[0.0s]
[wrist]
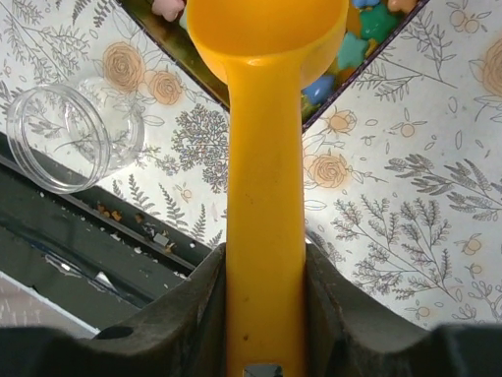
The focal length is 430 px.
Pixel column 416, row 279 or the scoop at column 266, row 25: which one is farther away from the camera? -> Pixel column 416, row 279
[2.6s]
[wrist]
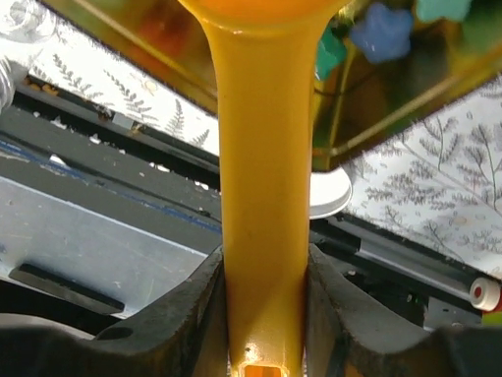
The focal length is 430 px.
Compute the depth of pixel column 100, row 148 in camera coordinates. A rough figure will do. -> 12 in
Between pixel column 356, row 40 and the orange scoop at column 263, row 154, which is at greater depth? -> Pixel column 356, row 40
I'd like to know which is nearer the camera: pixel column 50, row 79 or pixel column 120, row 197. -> Pixel column 50, row 79
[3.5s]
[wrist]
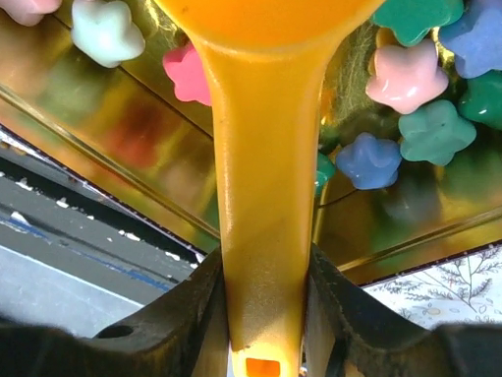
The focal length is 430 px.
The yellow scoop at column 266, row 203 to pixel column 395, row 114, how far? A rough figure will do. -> 3 in
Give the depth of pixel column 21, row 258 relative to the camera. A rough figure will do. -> 15 in
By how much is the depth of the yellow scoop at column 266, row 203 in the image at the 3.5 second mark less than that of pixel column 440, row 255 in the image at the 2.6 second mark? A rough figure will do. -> 10 in
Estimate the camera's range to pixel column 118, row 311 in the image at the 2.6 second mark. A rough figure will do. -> 28 in
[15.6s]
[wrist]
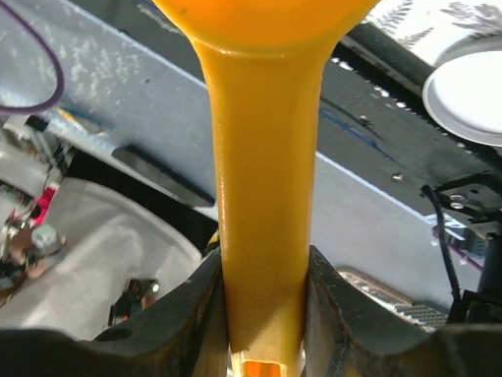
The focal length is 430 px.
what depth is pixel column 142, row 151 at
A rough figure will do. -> 25 in
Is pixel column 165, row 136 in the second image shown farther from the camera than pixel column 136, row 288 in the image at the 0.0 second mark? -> No
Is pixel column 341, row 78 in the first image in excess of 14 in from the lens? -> No
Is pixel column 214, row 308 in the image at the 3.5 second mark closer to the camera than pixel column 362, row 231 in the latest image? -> Yes
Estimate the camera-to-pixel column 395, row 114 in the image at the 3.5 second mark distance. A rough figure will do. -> 6 in
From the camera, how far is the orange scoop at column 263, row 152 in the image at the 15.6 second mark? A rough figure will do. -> 4 in
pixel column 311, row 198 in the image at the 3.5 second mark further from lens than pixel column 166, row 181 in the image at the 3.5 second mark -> No
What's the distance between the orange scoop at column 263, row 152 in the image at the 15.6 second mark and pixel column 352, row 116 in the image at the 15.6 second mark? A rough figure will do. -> 10 in
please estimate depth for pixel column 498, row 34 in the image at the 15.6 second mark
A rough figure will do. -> 8 in
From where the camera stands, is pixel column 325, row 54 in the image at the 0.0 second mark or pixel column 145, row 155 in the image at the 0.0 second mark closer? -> Pixel column 325, row 54 in the image at the 0.0 second mark
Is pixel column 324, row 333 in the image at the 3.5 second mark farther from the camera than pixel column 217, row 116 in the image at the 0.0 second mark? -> No
